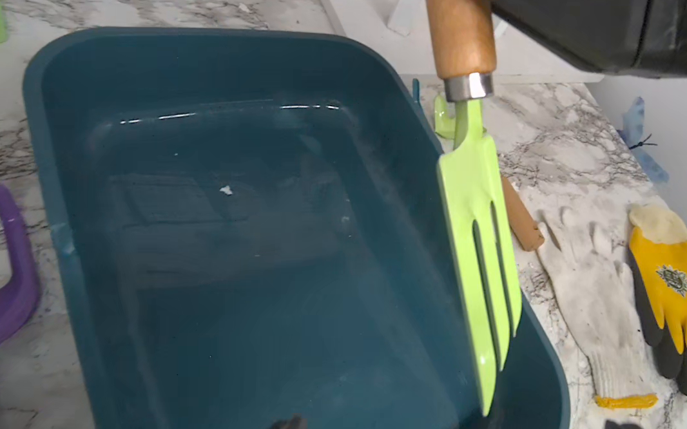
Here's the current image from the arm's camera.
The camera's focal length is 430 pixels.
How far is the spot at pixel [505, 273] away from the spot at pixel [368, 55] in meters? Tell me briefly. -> My estimate is 0.289 metres.
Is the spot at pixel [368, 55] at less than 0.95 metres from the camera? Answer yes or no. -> yes
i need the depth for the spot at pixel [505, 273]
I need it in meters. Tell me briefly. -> 0.142 metres or so.
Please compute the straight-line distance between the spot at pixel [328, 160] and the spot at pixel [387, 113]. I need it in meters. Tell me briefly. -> roughly 0.066 metres
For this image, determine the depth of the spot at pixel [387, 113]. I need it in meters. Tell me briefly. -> Close to 0.397 metres.
